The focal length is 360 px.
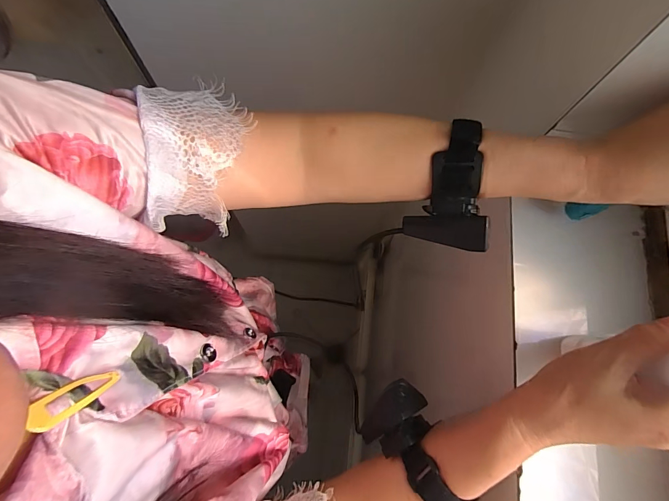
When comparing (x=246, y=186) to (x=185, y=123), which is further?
(x=246, y=186)

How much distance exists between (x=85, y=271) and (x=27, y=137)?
7.1cm

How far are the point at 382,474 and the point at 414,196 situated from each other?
0.235m

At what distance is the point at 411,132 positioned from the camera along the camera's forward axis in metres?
0.269

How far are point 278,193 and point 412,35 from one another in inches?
19.72

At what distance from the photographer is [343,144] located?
27.6cm

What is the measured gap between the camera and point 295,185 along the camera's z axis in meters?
0.291

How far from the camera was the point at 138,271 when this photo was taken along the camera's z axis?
20.6cm

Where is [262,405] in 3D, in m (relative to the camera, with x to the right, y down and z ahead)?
(-0.063, 0.137, 0.317)

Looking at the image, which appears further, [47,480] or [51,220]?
[51,220]

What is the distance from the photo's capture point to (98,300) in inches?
7.58

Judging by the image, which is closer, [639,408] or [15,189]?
[15,189]

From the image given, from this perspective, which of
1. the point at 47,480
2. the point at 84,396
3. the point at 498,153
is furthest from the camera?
the point at 498,153

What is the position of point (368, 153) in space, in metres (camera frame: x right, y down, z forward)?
(0.026, -0.075, 0.276)

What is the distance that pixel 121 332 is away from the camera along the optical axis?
20.5 centimetres

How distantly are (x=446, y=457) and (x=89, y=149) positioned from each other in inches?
12.29

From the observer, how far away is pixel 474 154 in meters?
0.259

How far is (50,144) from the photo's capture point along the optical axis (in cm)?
18.2

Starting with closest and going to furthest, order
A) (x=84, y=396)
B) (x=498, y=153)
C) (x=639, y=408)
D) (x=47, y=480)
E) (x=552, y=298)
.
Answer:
(x=47, y=480) < (x=84, y=396) < (x=639, y=408) < (x=498, y=153) < (x=552, y=298)

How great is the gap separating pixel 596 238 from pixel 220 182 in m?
0.356

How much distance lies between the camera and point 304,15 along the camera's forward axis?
61.3 cm

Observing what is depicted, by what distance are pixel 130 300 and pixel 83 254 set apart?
3.7 centimetres

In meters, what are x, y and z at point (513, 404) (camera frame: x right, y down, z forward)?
(0.123, 0.106, 0.247)
